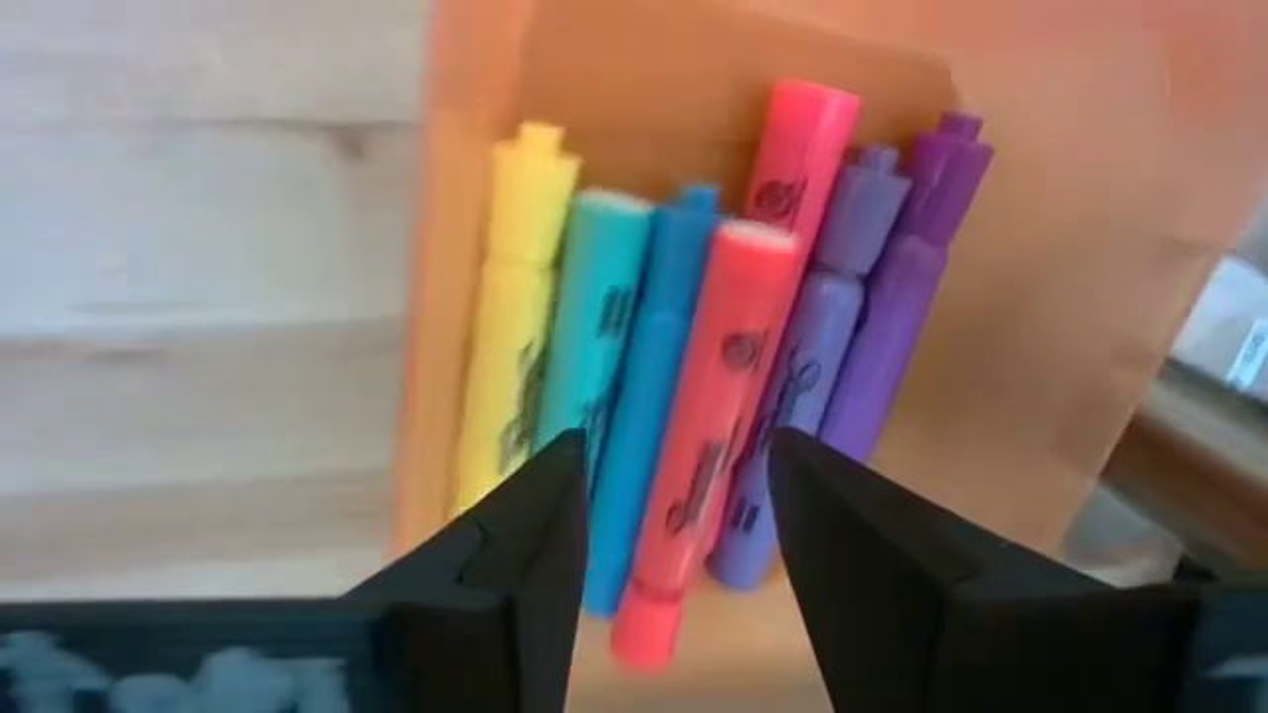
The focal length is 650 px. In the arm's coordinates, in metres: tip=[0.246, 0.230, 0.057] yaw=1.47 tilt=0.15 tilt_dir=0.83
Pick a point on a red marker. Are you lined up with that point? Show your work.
Red marker: at (749, 270)
Going straight down, the gripper lands at: (655, 355)
Error right in the image: about 0.018 m
Error up in the image: about 0.023 m
Image right, in the arm's axes = (cos(yaw), sin(yaw)) = (cos(1.47), sin(1.47)) = (0.101, 0.995)
Image up, in the arm's axes = (-sin(yaw), cos(yaw)) = (-0.995, 0.101)
Move = error right * image right + error up * image up = 0.018 * (0.101, 0.995) + 0.023 * (-0.995, 0.101) = (-0.021, 0.020) m
New position = tip + move = (0.246, 0.230) + (-0.021, 0.020) = (0.225, 0.250) m
Length of the move = sqrt((-0.021)^2 + 0.020^2) = 0.029 m
Lined up (within 0.02 m)? 0.029 >= 0.02, so no
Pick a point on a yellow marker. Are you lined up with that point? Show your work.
Yellow marker: at (535, 169)
Going straight down, the gripper lands at: (655, 355)
Error right in the image: about -0.025 m
Error up in the image: about 0.041 m
Image right, in the arm's axes = (cos(yaw), sin(yaw)) = (cos(1.47), sin(1.47)) = (0.101, 0.995)
Image up, in the arm's axes = (-sin(yaw), cos(yaw)) = (-0.995, 0.101)
Move = error right * image right + error up * image up = -0.025 * (0.101, 0.995) + 0.041 * (-0.995, 0.101) = (-0.043, -0.021) m
New position = tip + move = (0.246, 0.230) + (-0.043, -0.021) = (0.203, 0.209) m
Length of the move = sqrt((-0.043)^2 + (-0.021)^2) = 0.048 m
Lined up (within 0.02 m)? 0.048 >= 0.02, so no
